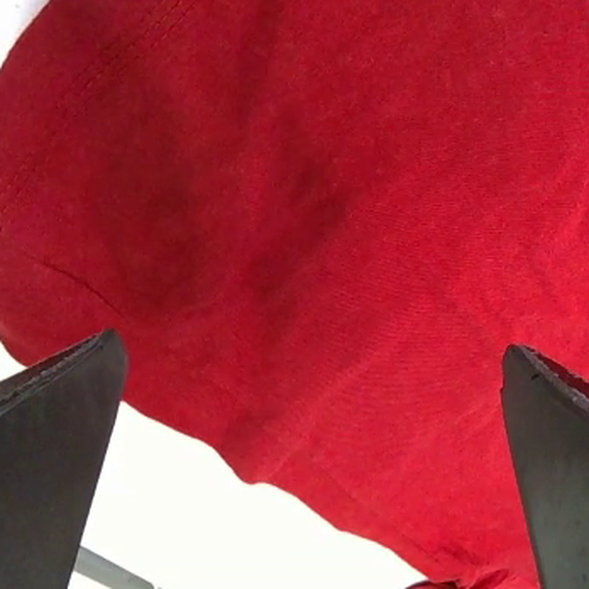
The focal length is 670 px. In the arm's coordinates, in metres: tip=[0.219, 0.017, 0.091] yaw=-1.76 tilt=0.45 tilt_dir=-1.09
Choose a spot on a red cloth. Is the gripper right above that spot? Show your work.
Red cloth: pixel (352, 131)
Spot straight below the gripper: (229, 191)
Offset right in the picture ≈ 0.041 m
Offset up in the picture ≈ 0.016 m
Picture right, in the arm's axes = (cos(yaw), sin(yaw)) = (cos(-1.76), sin(-1.76)) = (-0.188, -0.982)
Picture up, in the arm's axes = (-sin(yaw), cos(yaw)) = (0.982, -0.188)
Move = offset right * picture right + offset up * picture up = 0.041 * (-0.188, -0.982) + 0.016 * (0.982, -0.188) = (0.008, -0.043) m
Target = tip + move = (0.219, 0.017) + (0.008, -0.043) = (0.227, -0.026) m
Length of the move = sqrt(0.008^2 + (-0.043)^2) = 0.044 m
Lined up (within 0.02 m)? 0.044 >= 0.02, so no
